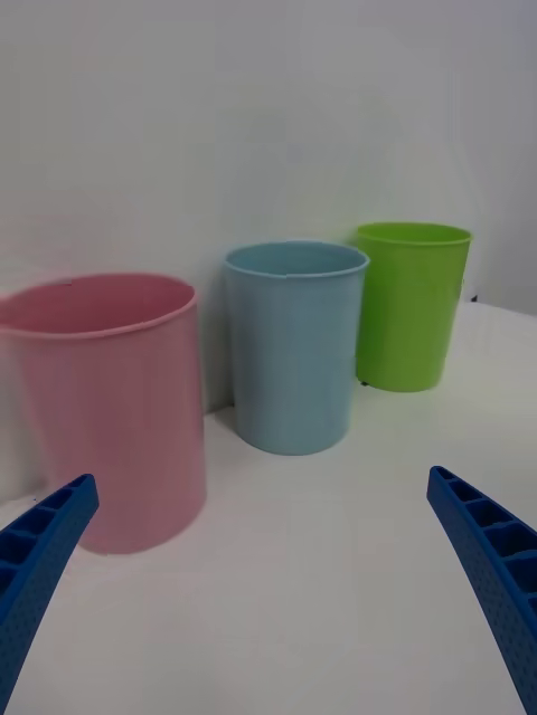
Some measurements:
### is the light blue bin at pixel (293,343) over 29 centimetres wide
Nope.

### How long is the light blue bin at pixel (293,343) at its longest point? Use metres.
Looks like 0.271 metres.

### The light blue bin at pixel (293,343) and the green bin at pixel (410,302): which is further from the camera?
Farther: the green bin

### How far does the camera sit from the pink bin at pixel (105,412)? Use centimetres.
The depth is 33.8 centimetres.

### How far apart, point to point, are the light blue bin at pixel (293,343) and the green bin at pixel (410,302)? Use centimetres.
Looks like 22.5 centimetres.

